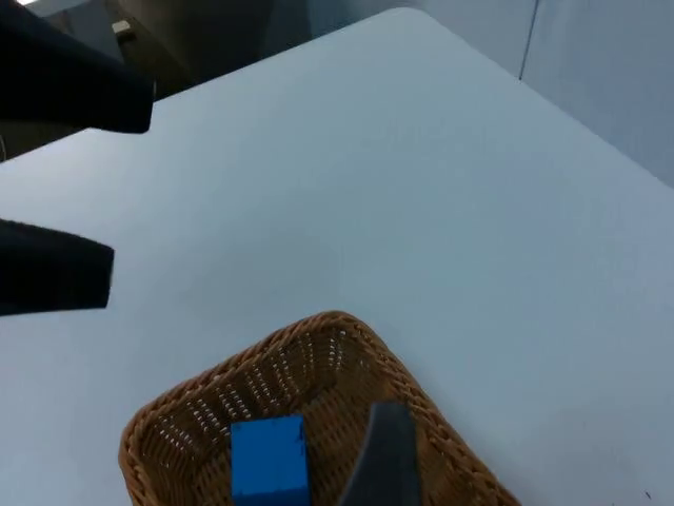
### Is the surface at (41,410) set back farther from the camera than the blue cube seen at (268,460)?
yes

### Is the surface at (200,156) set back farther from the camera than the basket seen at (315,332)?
yes

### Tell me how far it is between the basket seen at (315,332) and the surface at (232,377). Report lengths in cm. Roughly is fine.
7 centimetres

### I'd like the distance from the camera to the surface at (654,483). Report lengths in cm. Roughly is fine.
46 centimetres

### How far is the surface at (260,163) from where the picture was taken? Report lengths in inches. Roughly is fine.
27 inches

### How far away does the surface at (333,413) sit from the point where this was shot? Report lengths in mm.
490 millimetres

